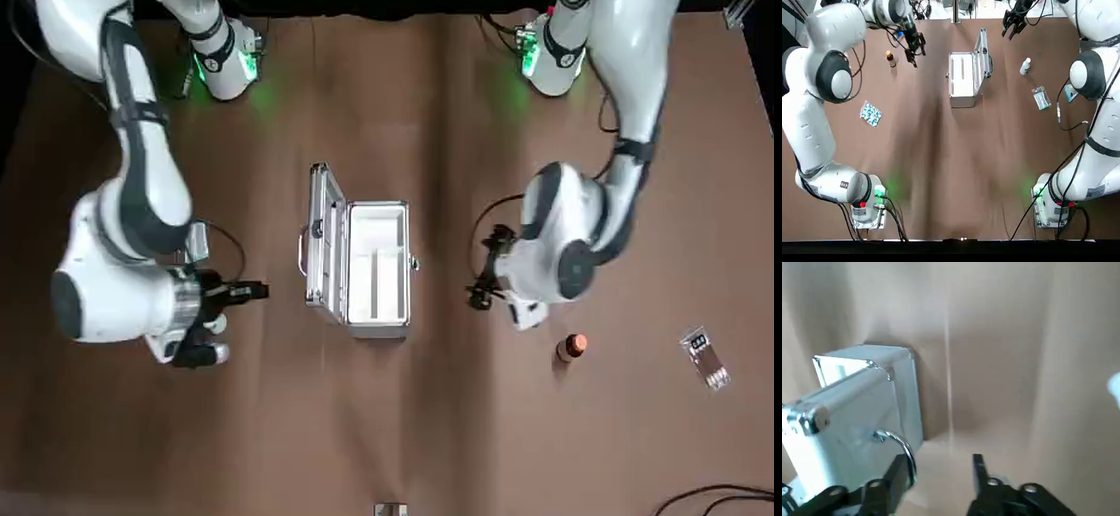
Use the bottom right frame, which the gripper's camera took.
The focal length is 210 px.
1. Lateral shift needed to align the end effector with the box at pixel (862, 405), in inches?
I'd say 4.4 in to the left.
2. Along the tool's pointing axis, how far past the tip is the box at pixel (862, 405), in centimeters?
I'd say 11.7 cm.
